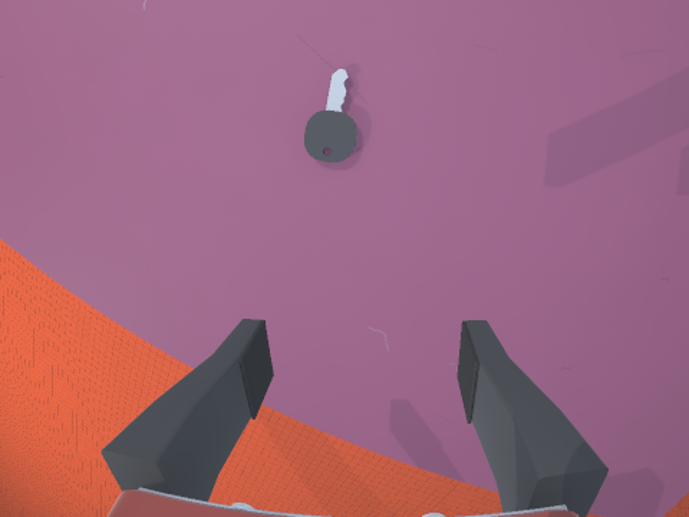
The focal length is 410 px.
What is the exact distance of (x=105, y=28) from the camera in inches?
6.62

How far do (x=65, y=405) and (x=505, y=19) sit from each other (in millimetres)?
1650

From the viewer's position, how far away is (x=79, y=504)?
143.4 cm

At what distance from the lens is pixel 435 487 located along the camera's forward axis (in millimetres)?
1104

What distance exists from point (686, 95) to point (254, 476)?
1.365 metres

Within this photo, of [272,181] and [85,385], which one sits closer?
[272,181]

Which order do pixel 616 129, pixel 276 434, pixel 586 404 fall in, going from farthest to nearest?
1. pixel 276 434
2. pixel 586 404
3. pixel 616 129

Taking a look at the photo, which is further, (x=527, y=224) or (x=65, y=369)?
(x=65, y=369)

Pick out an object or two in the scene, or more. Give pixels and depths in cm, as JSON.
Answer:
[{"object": "key", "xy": [332, 125], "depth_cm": 17.1}]

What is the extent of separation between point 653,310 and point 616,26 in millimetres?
154

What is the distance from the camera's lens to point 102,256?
208 millimetres

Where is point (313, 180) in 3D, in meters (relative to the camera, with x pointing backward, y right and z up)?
(-0.182, -0.014, 0.035)

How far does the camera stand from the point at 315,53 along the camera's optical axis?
6.48 inches

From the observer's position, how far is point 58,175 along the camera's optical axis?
19.6 centimetres

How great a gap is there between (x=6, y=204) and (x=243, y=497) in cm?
132.0

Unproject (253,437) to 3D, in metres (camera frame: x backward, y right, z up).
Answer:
(-1.106, -0.276, -0.521)

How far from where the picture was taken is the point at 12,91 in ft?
0.602

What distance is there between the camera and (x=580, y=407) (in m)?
0.205
